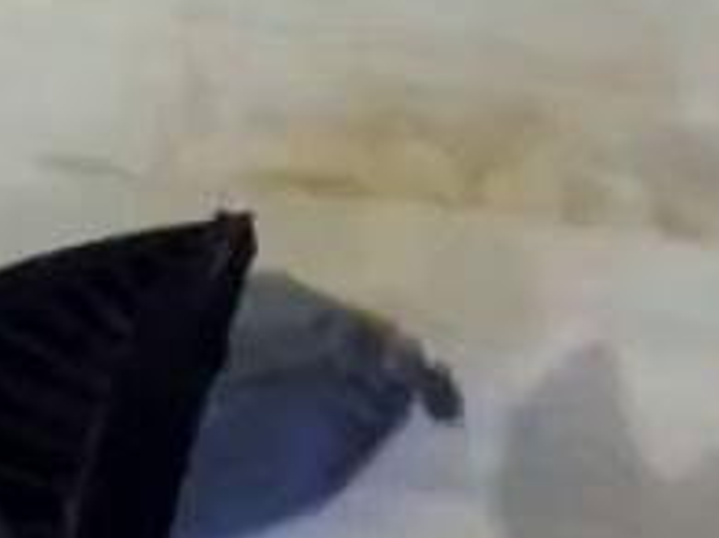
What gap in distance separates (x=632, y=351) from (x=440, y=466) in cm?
7.7

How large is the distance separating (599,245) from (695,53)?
81mm

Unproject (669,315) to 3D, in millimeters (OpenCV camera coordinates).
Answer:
(109, 17, 471)

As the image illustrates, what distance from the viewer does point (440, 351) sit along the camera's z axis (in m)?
0.484

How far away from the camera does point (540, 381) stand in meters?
0.476

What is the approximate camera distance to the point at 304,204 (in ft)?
1.653

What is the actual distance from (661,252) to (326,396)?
0.129 metres

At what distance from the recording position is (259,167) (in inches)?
20.05

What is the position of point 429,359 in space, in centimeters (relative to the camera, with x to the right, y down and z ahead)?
(2.6, 3.2, 48.4)

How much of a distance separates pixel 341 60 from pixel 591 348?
0.472ft

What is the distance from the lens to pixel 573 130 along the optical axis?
48.9 centimetres

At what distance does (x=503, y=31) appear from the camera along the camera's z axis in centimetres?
50.1

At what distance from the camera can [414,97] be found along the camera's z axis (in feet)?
1.651

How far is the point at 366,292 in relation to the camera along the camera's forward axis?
1.618 feet

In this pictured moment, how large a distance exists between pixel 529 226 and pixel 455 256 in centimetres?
2.9

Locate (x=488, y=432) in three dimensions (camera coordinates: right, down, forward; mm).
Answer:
(46, 57, 476)

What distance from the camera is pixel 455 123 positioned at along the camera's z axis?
49.8 centimetres
